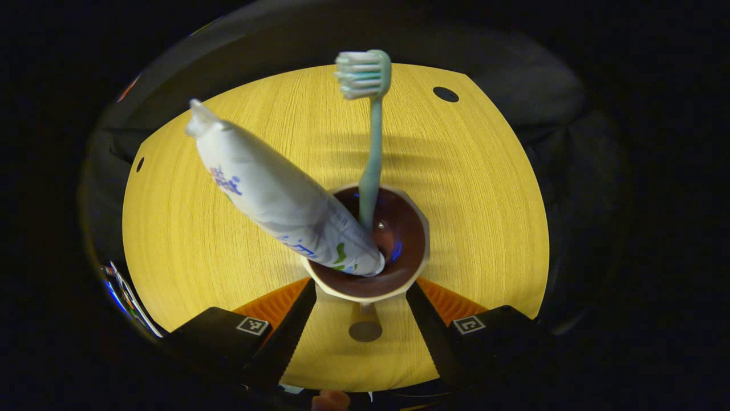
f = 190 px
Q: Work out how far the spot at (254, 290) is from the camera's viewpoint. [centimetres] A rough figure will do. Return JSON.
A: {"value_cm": 15}
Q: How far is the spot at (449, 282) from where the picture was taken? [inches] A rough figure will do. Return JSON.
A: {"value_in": 6}
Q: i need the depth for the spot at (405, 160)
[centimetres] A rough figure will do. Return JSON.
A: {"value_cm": 21}
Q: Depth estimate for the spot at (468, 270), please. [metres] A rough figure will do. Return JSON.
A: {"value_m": 0.16}
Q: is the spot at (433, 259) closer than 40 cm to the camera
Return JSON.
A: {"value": true}
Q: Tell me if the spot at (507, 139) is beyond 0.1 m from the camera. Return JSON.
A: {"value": true}
